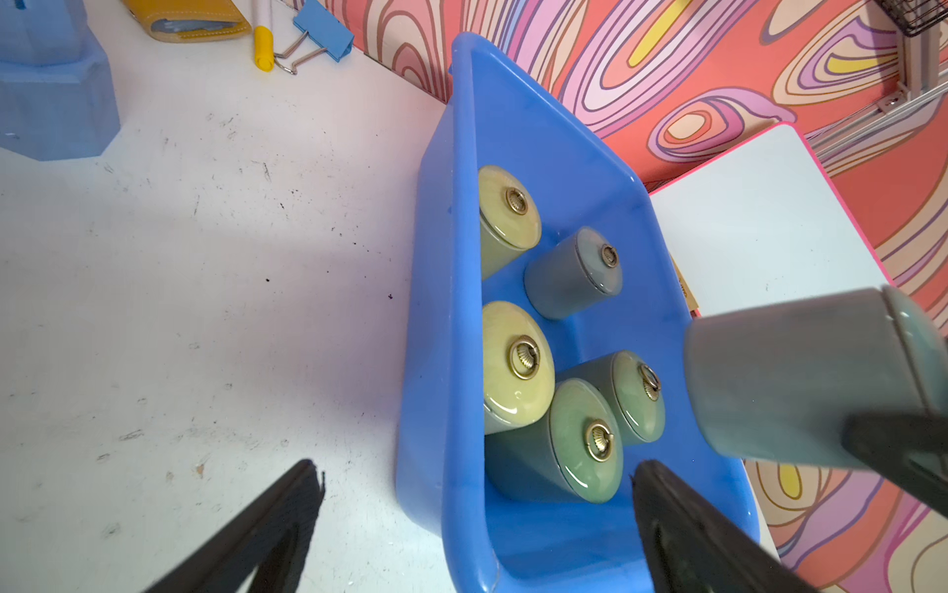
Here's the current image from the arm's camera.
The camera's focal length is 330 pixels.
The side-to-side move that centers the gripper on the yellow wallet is 227 millimeters to the left.
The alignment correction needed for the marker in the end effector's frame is 184 millimeters to the left and 133 millimeters up.
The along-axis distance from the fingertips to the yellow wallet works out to 248 millimeters.
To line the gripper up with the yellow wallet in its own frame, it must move 146 millimeters up.
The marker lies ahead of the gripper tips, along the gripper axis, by 290 millimeters.
